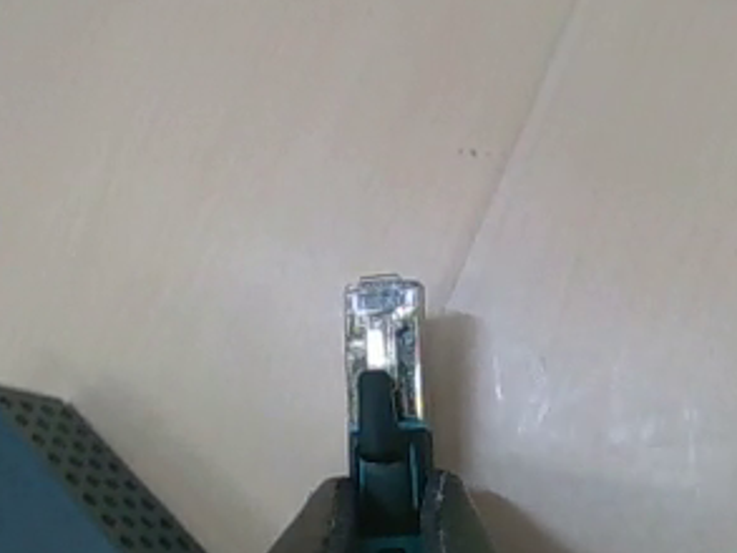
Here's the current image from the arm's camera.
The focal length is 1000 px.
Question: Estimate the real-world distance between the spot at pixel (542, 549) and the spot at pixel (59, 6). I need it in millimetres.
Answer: 145 mm.

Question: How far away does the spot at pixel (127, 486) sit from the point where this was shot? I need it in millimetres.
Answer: 163 mm.

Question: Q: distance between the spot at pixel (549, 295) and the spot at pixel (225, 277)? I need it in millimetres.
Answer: 58 mm.

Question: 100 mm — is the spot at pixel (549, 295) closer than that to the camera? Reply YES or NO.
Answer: NO.

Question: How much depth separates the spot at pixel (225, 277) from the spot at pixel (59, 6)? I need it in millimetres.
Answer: 34 mm.

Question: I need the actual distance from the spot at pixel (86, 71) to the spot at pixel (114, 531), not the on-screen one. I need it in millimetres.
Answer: 97 mm.

